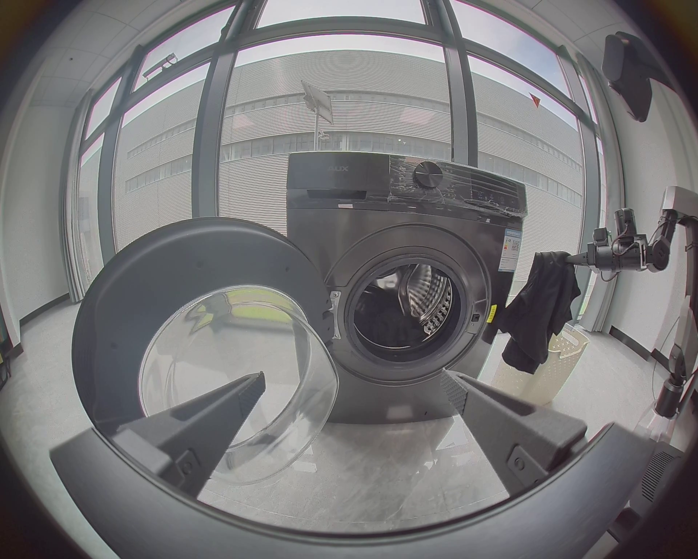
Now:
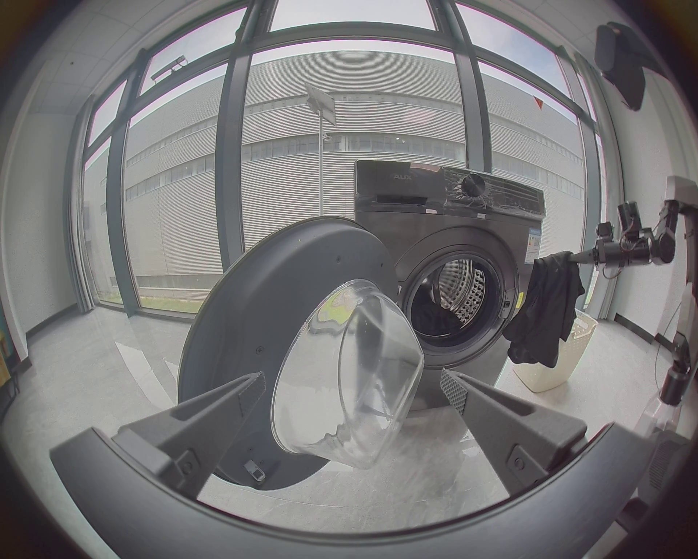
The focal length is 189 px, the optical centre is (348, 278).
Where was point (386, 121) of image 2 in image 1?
[365, 115]
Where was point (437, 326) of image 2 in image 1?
[395, 337]
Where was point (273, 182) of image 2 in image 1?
[248, 179]
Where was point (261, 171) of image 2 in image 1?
[238, 168]
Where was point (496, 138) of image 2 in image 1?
[487, 140]
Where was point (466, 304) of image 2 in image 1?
[432, 313]
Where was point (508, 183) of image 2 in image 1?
[477, 174]
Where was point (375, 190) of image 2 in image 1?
[307, 184]
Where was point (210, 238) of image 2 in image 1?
hidden
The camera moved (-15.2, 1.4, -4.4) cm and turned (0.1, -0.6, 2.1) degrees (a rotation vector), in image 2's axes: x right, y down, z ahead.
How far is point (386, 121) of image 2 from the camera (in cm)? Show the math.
In image 1: (365, 115)
Lens distortion: too large to triangulate
Depth: about 88.0 cm
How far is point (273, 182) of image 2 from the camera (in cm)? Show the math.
In image 1: (248, 179)
Lens distortion: too large to triangulate
Depth: about 101.5 cm
